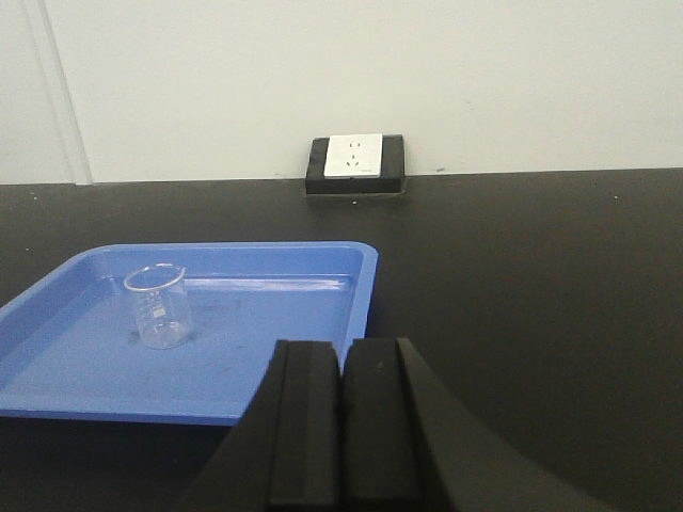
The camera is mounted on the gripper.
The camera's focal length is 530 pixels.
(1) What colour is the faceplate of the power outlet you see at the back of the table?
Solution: The outlet's faceplate is white.
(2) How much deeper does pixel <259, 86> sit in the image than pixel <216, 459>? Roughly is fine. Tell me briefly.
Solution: With pixel <216, 459> set to zero depth, pixel <259, 86> sits at 78 cm.
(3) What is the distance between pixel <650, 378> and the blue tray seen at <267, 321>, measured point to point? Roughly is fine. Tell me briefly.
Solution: Pixel <650, 378> and the blue tray seen at <267, 321> sit about 30 cm from each other.
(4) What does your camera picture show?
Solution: It shows a clear beaker in a blue tray on a dark table, with a power outlet near the wall behind and my gripper in the foreground.
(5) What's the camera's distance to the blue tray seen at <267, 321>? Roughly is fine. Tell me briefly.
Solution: The blue tray seen at <267, 321> is at a depth of 47 cm.
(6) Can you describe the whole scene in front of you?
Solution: A clear glass beaker stands inside a shallow blue tray on a dark tabletop, on the left side of the view. Behind it, a power outlet in a black housing sits at the back of the table against a pale wall. My dark gripper fingers reach in from the bottom of the view.
